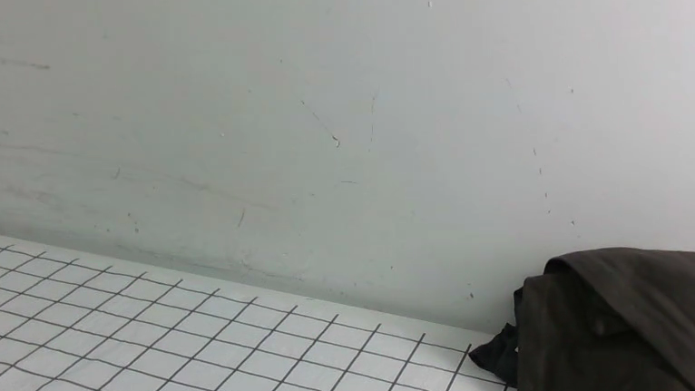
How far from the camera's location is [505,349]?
2.590 ft

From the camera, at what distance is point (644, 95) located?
0.733m

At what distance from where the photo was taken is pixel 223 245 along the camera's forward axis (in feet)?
3.169

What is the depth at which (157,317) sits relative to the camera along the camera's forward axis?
0.894 meters

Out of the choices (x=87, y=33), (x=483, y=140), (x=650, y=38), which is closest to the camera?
(x=650, y=38)

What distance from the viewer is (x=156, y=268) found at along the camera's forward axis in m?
1.015

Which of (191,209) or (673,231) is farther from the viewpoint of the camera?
(191,209)

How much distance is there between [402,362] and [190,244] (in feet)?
1.047

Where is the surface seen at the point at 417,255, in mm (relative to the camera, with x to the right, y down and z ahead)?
(75, 64, 876)

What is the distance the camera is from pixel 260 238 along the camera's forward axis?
0.942 meters

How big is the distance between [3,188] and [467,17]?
0.643 m

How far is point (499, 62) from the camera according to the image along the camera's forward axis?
0.768 meters

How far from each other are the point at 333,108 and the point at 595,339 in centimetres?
34.2

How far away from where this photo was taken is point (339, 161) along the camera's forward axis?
86.6 centimetres

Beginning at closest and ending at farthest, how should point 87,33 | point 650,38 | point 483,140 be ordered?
point 650,38 < point 483,140 < point 87,33

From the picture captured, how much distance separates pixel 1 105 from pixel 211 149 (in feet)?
0.949

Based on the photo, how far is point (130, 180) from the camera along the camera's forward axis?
3.214ft

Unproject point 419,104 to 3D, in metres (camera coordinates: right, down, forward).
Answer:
(0.070, -0.088, 0.811)

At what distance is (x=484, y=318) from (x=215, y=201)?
0.332 metres

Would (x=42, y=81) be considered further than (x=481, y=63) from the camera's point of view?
Yes

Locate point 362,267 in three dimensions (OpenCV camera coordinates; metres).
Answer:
(0.017, 0.079, 0.907)

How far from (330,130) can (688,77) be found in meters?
0.337

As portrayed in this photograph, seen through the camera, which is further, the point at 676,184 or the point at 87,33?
the point at 87,33
